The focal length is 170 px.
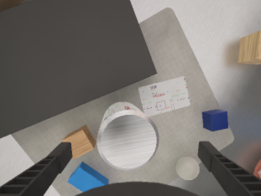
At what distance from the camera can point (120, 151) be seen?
0.556 feet

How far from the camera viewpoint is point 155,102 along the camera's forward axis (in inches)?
11.60

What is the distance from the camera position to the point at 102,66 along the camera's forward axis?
0.25 m

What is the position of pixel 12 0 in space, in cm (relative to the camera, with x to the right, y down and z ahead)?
(-16.1, -13.3, 25.6)

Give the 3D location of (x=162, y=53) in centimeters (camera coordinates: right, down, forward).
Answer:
(5.5, -7.4, 29.2)

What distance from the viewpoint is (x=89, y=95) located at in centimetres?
24.7

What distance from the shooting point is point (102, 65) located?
0.810 feet

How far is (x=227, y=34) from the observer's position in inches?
11.92

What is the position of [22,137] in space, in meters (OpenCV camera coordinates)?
(-0.174, 0.065, 0.277)

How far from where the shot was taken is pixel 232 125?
1.028 ft

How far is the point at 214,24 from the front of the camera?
299 millimetres

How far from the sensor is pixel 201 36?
298 mm
